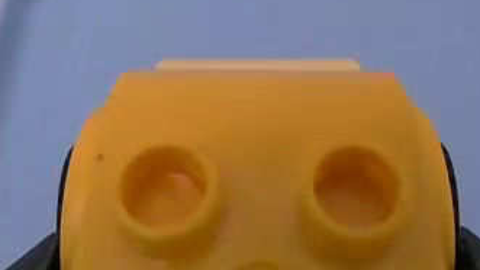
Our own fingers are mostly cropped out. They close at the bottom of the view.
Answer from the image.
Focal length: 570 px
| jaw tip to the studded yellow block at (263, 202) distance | 28 mm. |
